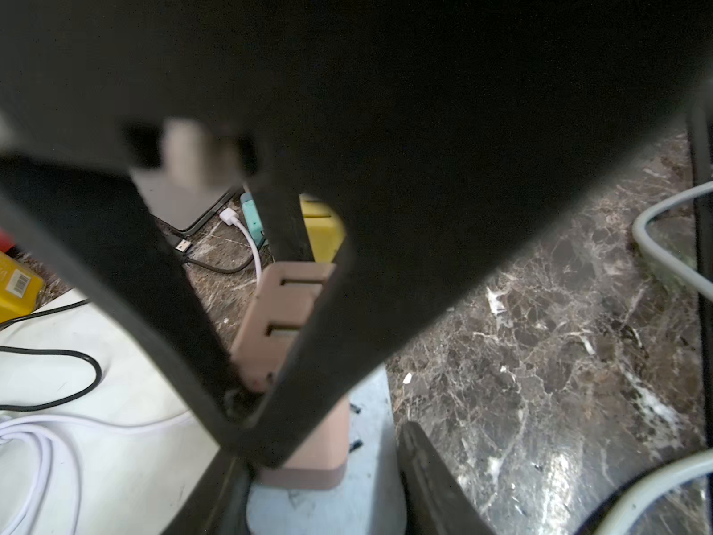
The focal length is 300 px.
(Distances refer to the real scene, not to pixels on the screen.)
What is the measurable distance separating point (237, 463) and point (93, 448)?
178mm

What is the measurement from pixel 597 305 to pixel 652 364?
0.129 feet

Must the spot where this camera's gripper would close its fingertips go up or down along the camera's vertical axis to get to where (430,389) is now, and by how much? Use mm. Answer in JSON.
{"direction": "down", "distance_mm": 21}

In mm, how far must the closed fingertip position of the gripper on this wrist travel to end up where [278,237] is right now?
61

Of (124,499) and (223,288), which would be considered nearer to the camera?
(124,499)

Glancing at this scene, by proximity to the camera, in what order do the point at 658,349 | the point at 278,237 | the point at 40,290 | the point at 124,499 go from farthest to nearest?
1. the point at 40,290
2. the point at 658,349
3. the point at 124,499
4. the point at 278,237

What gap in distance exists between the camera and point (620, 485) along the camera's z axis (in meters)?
0.166

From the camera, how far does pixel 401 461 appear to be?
86 mm

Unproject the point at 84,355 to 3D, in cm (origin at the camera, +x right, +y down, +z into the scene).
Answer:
(-20.3, 6.2, 20.3)

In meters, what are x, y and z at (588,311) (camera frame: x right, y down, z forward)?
(0.151, 0.027, 0.215)

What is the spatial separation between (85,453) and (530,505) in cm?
25.6

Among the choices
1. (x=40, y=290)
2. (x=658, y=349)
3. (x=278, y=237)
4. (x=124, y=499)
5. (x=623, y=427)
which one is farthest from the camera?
(x=40, y=290)

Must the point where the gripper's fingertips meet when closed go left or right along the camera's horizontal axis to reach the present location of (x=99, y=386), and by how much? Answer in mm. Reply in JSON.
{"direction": "left", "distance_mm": 171}

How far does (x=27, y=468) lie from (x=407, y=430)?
0.247m

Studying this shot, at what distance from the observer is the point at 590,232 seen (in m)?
0.249

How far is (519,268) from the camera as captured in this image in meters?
0.237

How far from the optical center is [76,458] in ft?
0.553

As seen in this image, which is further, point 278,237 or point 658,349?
point 658,349

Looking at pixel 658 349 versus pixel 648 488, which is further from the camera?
pixel 658 349

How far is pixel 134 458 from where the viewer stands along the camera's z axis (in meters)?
0.167

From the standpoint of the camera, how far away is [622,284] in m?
0.224

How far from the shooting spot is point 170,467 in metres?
0.164

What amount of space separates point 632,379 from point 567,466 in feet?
0.213

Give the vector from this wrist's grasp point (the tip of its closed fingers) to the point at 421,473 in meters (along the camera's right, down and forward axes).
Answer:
(0.026, -0.005, -0.021)

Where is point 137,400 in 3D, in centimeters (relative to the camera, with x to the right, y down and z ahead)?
(-14.7, 8.3, 18.6)

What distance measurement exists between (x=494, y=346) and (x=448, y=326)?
2.9 centimetres

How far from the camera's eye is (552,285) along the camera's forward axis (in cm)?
22.7
